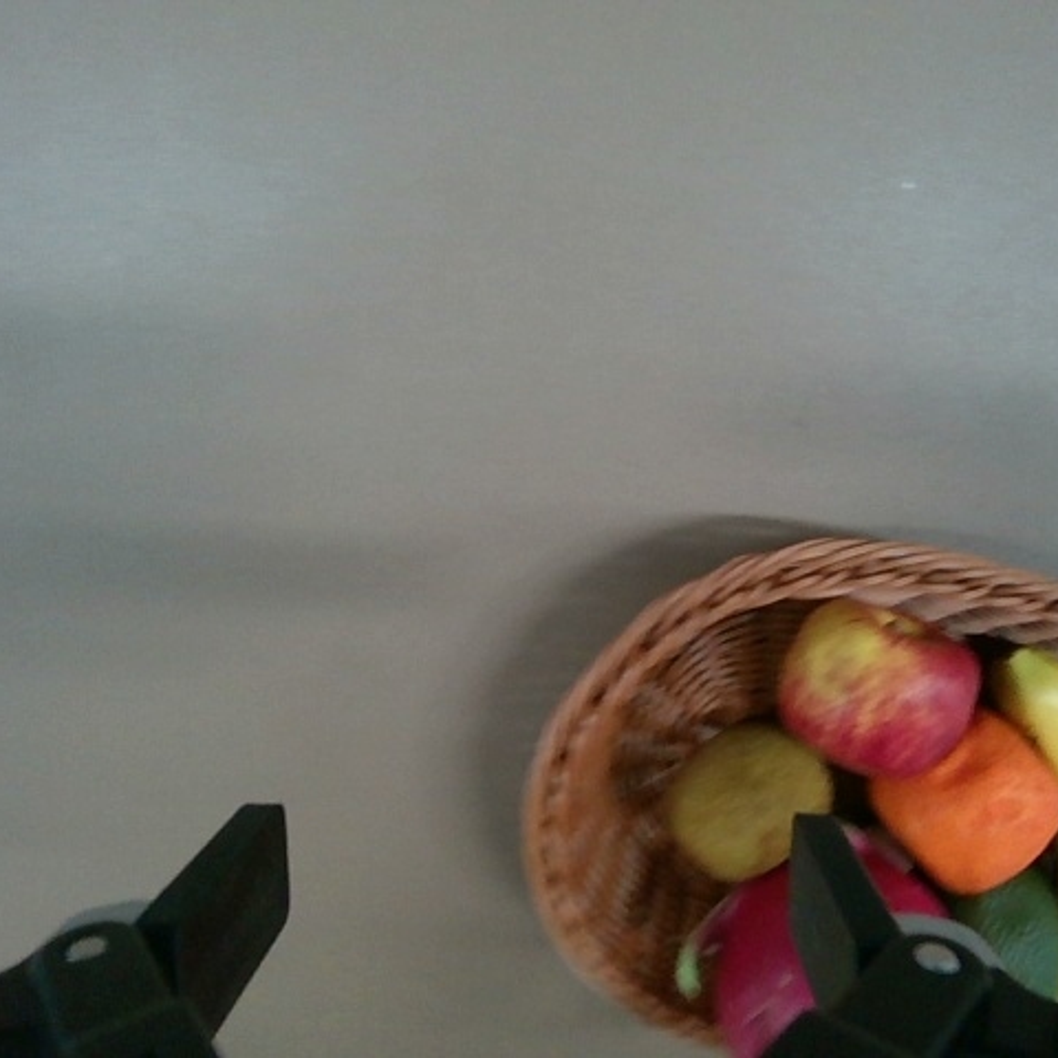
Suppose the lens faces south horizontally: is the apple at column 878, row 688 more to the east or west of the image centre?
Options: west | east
west
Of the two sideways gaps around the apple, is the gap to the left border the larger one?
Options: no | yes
yes
